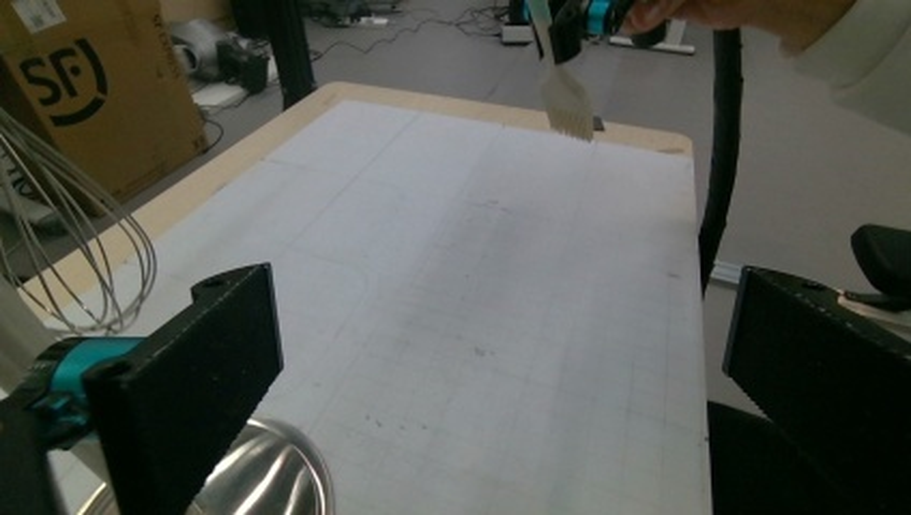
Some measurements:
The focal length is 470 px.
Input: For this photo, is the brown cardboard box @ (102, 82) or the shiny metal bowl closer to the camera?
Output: shiny metal bowl
